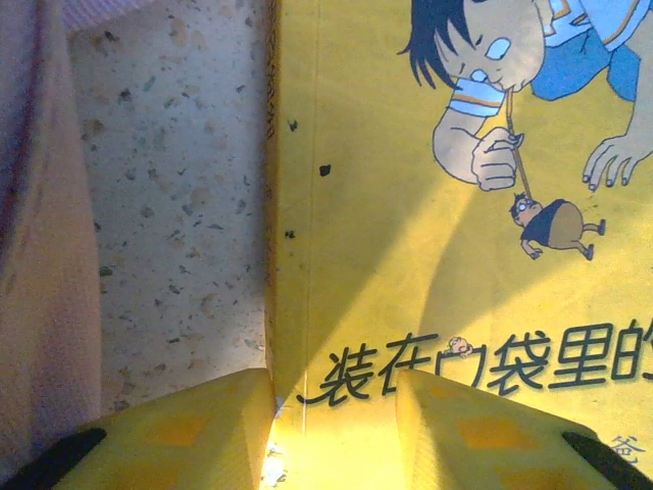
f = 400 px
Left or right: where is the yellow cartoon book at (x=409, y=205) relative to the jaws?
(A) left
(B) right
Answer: B
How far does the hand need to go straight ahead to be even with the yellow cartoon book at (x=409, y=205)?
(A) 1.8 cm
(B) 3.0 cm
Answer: A
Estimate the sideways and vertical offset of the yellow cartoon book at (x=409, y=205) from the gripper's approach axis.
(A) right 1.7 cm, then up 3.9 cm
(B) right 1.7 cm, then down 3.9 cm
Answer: A
